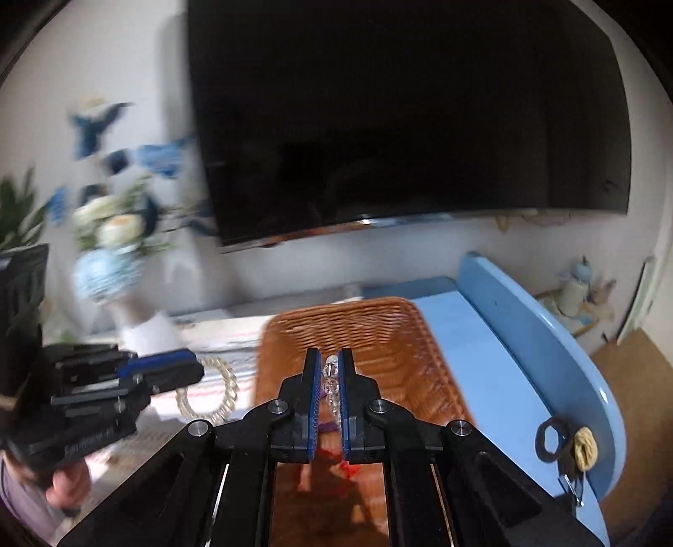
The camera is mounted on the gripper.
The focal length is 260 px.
### How far away from the viewer does pixel <394, 375> sit?
[a] 7 centimeters
[b] 29 centimeters
[c] 4 centimeters
[d] 15 centimeters
b

### What's the straight distance from pixel <510, 399> over to pixel <378, 134>?
[a] 20 centimeters
[b] 59 centimeters
[c] 34 centimeters
c

### What distance separates pixel <145, 187> from the camera?
[a] 51 centimeters
[b] 25 centimeters
b

### I want to know how far pixel <394, 375> is from pixel <491, 362>.
[a] 24 centimeters
[b] 14 centimeters
[c] 8 centimeters
b

### Depth to pixel <305, 198>, please.
[a] 16 centimeters
[b] 10 centimeters
[c] 27 centimeters
c

